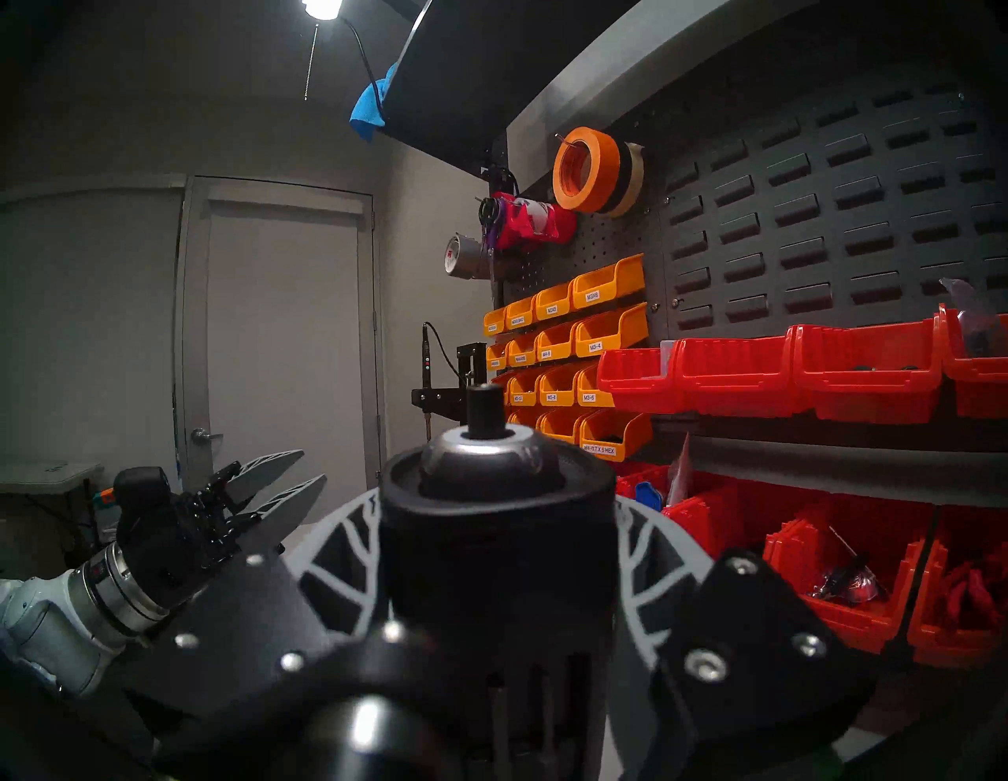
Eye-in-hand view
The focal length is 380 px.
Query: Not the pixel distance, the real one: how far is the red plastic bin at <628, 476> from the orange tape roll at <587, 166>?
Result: 462 mm
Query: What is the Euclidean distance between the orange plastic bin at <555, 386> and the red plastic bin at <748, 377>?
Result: 406 mm
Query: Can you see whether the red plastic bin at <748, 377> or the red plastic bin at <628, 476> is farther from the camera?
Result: The red plastic bin at <628, 476>
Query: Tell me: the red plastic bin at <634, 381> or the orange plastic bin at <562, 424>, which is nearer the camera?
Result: The red plastic bin
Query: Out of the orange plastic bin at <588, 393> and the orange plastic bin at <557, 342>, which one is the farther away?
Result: The orange plastic bin at <557, 342>
